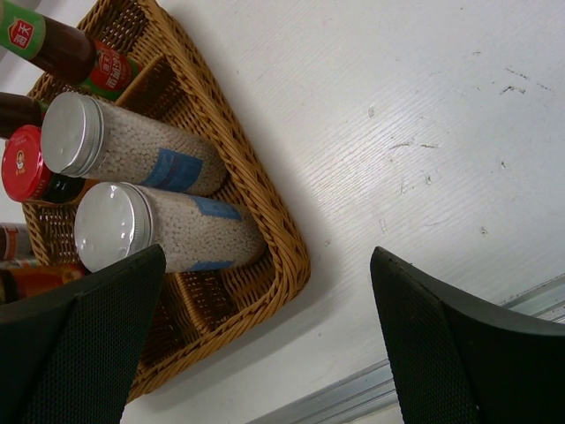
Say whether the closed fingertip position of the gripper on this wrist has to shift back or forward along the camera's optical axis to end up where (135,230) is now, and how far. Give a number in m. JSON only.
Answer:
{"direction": "forward", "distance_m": 0.045}

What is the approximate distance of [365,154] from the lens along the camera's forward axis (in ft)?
0.98

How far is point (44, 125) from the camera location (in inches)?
9.76

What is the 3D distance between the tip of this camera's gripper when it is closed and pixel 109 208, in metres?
0.11

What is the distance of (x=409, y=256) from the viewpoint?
27.7 cm

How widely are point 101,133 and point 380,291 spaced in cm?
20.5

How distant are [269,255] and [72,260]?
0.28 m

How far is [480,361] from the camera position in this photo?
0.07 m

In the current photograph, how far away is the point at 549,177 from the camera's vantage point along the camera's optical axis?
0.24 metres

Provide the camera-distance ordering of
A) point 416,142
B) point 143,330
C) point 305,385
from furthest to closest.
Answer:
1. point 305,385
2. point 416,142
3. point 143,330

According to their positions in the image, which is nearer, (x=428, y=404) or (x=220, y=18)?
(x=428, y=404)

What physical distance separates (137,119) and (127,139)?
0.02m

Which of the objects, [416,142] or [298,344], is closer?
[416,142]

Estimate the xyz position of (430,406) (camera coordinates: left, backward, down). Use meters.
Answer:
(-0.040, -0.093, 0.051)

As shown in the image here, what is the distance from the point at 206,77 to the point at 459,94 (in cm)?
24.2

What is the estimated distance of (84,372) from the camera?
8.8 centimetres

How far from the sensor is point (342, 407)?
0.29m

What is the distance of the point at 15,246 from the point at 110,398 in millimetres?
451

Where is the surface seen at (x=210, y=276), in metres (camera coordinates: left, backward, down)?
(0.071, -0.342, 0.058)

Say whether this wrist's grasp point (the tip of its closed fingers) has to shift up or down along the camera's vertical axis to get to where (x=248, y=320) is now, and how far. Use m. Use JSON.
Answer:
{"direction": "down", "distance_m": 0.063}

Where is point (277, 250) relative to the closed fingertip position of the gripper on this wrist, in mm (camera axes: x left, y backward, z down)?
(-2, -117, 9)

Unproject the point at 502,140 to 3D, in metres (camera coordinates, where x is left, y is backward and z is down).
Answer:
(-0.162, -0.252, -0.057)

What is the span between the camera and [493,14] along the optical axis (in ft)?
0.85

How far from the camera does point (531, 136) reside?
243mm

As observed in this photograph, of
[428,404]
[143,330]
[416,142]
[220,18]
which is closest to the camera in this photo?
[428,404]

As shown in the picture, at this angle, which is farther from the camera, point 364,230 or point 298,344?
point 298,344

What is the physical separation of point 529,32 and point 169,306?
1.333 feet
